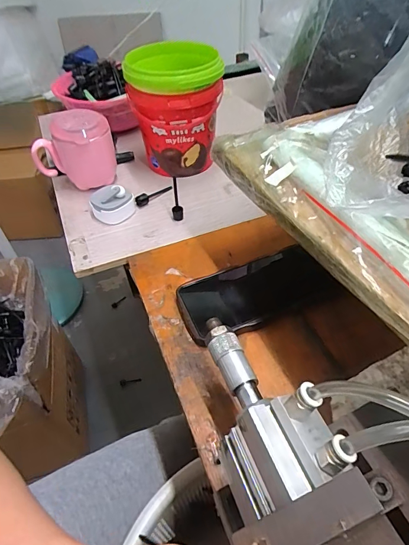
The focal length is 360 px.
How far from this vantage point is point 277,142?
1.019 ft

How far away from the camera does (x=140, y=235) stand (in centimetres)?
47.5

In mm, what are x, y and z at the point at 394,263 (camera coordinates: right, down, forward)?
(111, -5, 212)

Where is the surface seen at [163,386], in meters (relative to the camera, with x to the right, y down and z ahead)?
(-0.122, 0.338, 1.079)

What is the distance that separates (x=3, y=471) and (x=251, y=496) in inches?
6.72

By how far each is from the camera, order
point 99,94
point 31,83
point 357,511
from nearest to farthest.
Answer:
point 357,511, point 99,94, point 31,83

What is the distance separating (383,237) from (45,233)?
1.55m

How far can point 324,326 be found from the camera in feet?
1.21

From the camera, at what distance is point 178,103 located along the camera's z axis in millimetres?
470

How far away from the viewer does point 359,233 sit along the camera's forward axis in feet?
0.77

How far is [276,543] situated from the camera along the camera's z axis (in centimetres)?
16.9

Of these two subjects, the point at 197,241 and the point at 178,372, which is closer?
the point at 178,372

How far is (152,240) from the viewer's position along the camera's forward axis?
1.536 feet

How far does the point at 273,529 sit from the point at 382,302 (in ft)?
0.43

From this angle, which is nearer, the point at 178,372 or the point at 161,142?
the point at 178,372

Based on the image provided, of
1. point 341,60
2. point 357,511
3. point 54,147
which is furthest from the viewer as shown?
point 54,147

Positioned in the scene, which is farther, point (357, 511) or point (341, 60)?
point (341, 60)

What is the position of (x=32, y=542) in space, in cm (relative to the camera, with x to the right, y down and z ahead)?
(-9.0, 14.1, 18.9)

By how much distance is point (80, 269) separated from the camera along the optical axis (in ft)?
1.46

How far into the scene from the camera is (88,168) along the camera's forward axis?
1.704 feet

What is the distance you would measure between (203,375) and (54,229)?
1.40 meters

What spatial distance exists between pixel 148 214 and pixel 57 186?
0.16 metres

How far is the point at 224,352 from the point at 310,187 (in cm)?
14.0
